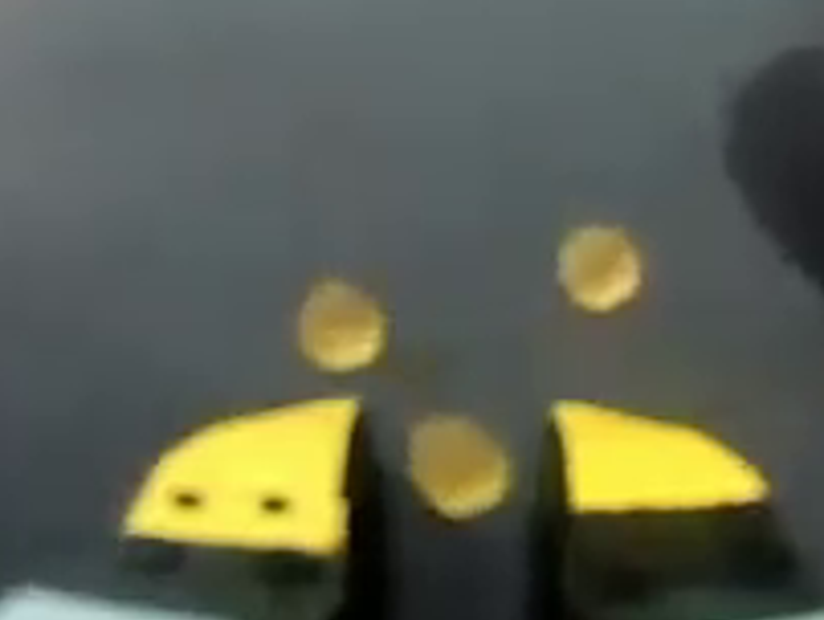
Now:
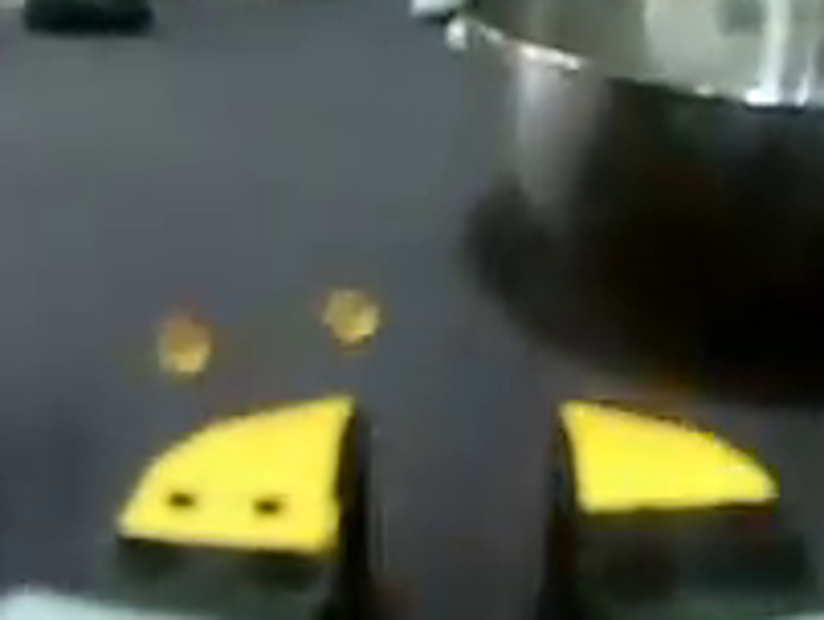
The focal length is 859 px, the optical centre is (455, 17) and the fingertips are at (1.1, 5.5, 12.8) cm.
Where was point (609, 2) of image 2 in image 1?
out of view
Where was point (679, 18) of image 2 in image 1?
out of view
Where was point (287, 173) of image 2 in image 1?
[474, 39]
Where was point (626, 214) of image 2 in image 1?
out of view
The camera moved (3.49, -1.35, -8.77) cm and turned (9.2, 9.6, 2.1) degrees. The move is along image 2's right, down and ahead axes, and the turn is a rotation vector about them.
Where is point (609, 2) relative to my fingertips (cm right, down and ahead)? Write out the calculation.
Same point in image 1: out of view, so can't triangulate
Estimated depth: about 34.0 cm
Right of the camera = (x - centre x) * depth / focal length = (609 - 455) * 34.0 / 859 = 6.1 cm
Down from the camera = (y - centre y) * depth / focal length = (2 - 17) * 34.0 / 859 = -0.6 cm
Offset = (right, down, depth) - fingertips = (6.1, -0.6, 34.0) - (1.1, 5.5, 12.8) = (5.0, -6.1, 21.2) cm
Between the fingers? no
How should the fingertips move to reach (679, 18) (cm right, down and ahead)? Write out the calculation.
Same point in image 1: out of view, so can't triangulate
Estimated depth: about 34.7 cm
Right of the camera: about 9.3 cm
Down from the camera: about 0.0 cm
Offset = (right, down, depth) - fingertips = (9.3, 0.0, 34.7) - (1.1, 5.5, 12.8) = (8.2, -5.5, 21.9) cm
Between the fingers? no
